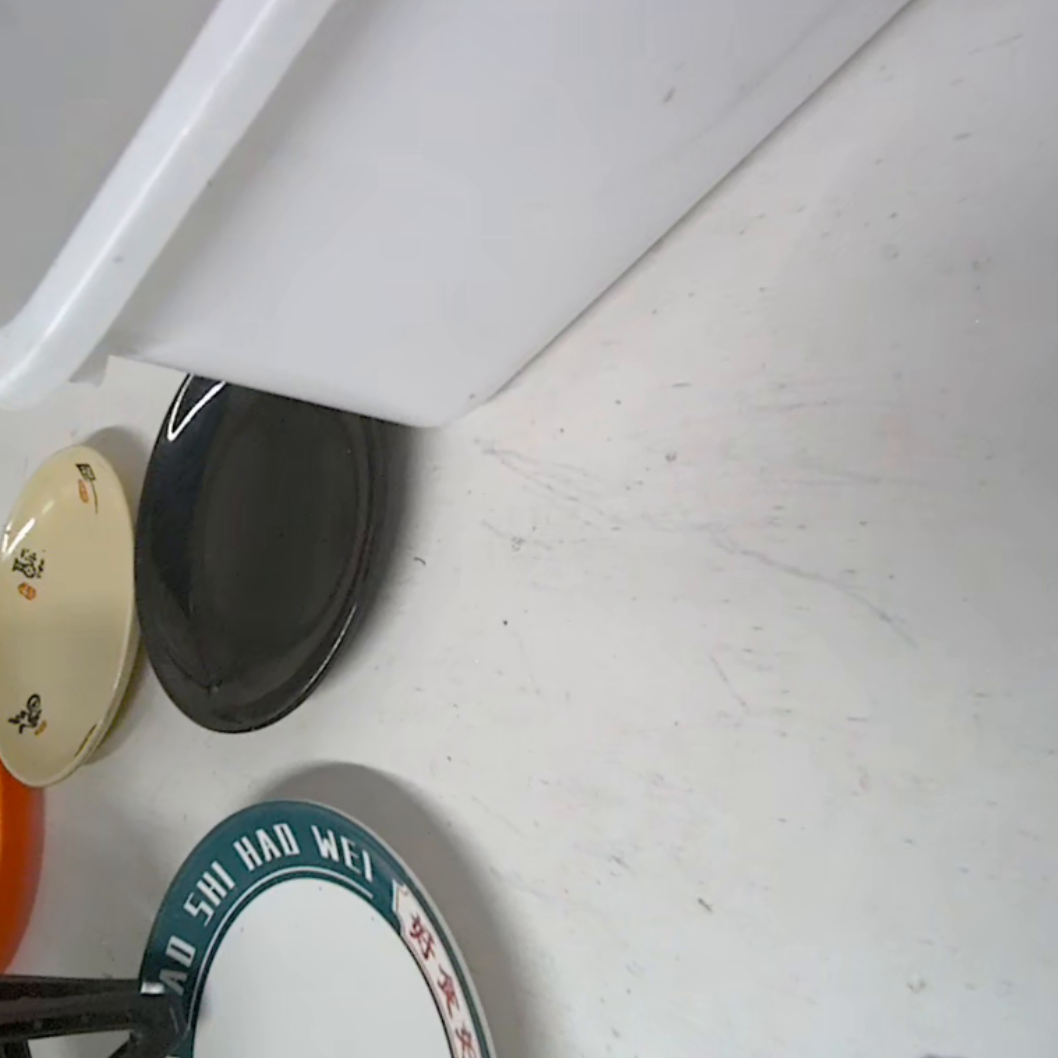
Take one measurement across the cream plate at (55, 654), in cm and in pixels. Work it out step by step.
Real span ≈ 15.1 cm
Opposite edges: (59, 453), (59, 779)
Span in the image = 779 - 453 = 326 px
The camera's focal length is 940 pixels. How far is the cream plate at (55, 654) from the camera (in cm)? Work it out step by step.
Distance from the camera = focal length × real span / span in the image = 940 × 15.1 / 326 = 43.5 cm
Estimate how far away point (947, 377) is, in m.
0.208
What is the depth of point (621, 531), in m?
0.260
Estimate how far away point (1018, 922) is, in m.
0.186
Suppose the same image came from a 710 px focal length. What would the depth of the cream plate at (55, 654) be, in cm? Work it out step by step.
Distance from the camera = focal length × real span / span in the image = 710 × 15.1 / 326 = 32.9 cm
